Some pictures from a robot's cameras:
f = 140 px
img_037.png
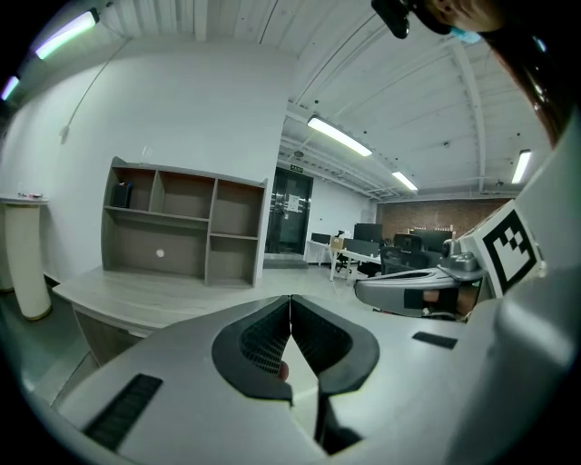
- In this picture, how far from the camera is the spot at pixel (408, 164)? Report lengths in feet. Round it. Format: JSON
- {"result_ft": 8}
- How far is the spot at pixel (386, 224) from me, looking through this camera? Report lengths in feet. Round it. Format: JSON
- {"result_ft": 15}
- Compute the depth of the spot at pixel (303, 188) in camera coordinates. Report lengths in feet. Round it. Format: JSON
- {"result_ft": 12}
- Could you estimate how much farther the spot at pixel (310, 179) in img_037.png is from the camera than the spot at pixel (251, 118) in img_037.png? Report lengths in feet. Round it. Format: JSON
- {"result_ft": 10}
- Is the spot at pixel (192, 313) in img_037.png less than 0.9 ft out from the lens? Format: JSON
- {"result": false}
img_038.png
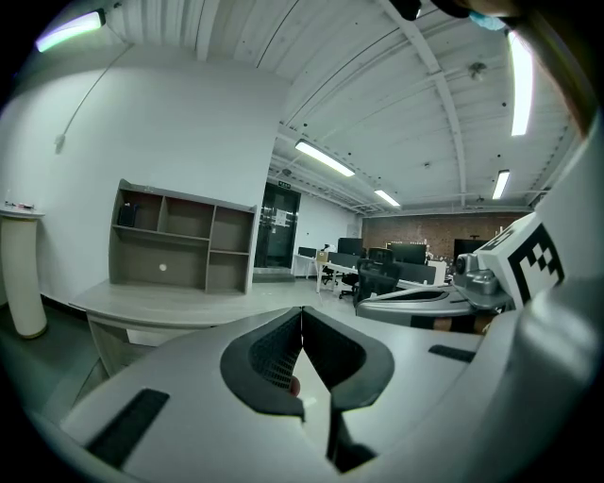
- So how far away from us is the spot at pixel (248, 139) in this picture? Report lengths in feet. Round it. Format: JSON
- {"result_ft": 3}
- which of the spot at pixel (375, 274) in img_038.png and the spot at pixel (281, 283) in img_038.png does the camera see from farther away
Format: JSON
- {"result": "spot at pixel (281, 283) in img_038.png"}
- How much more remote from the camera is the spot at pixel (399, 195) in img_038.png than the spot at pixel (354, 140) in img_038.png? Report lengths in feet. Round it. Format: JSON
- {"result_ft": 5}
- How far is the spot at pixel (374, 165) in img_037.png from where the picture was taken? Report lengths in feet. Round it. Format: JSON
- {"result_ft": 9}
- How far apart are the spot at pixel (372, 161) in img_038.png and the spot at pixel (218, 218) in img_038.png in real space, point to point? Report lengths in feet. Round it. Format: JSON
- {"result_ft": 9}
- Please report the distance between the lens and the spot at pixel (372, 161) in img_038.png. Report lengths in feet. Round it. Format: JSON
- {"result_ft": 8}
